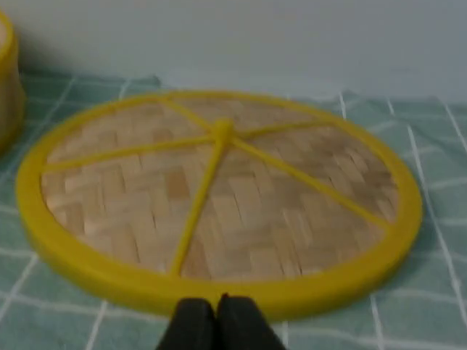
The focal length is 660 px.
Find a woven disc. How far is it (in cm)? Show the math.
Location: (224, 192)
Edge pixels: (21, 206), (414, 190)
Size in the image = √((414 − 21)² + (206 − 190)²) = 393 px
True size ≈ 24.9 cm
Depth = focal length × true size ÷ size in the image = 660 × 24.9 ÷ 393 = 41.8 cm
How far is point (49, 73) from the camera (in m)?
0.601
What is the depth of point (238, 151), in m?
0.420
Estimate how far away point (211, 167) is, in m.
0.404
